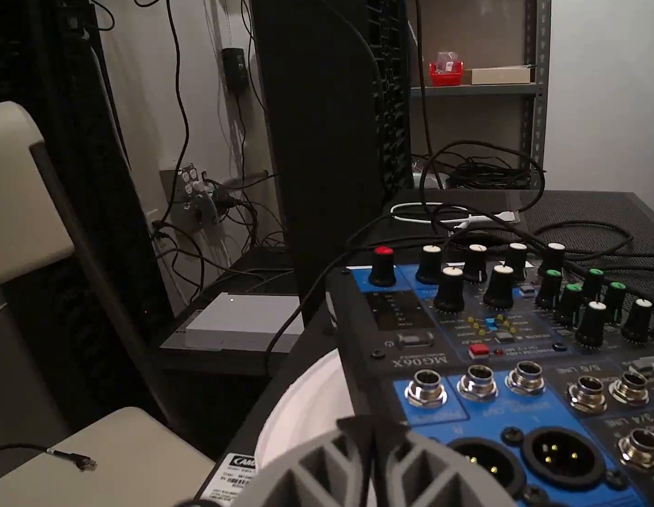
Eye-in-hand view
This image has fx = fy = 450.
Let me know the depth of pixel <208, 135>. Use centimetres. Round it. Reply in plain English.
The depth of pixel <208, 135> is 171 cm.

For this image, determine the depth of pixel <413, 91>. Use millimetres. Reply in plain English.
Measured from the camera, pixel <413, 91> is 1442 mm away.

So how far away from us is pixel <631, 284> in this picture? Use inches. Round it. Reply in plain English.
Pixel <631, 284> sits 13 in from the camera.

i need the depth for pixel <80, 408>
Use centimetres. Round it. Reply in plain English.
The distance from the camera to pixel <80, 408> is 98 cm.

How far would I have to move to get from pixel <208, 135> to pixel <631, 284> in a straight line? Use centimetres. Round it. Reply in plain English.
distance from pixel <208, 135> to pixel <631, 284> is roughly 162 cm

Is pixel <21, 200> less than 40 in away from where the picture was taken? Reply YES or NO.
YES.

